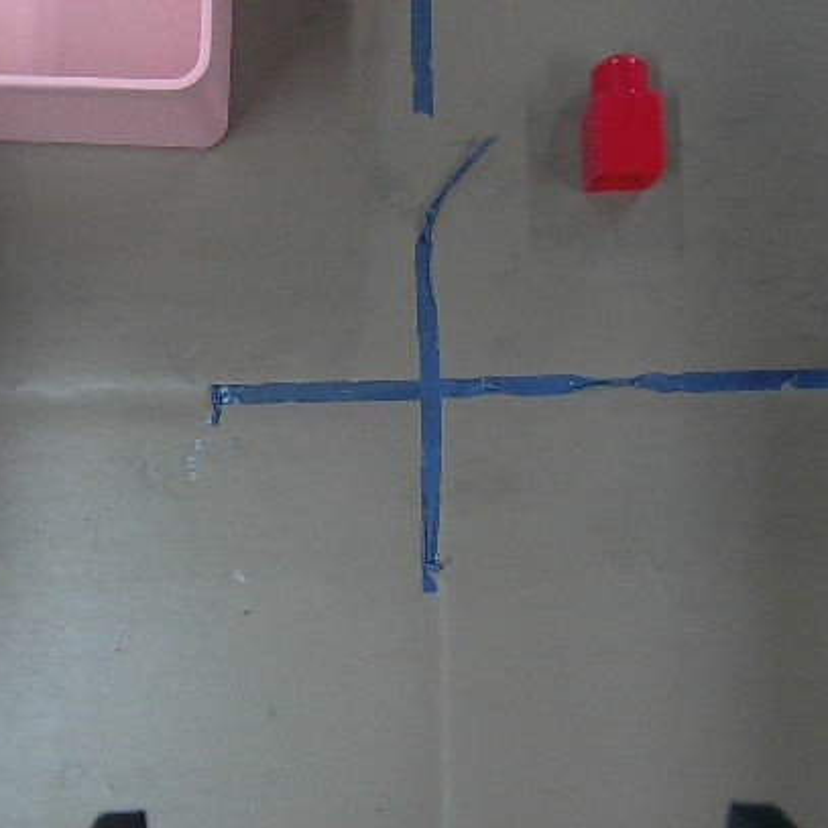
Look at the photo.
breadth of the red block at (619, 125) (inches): 1.5
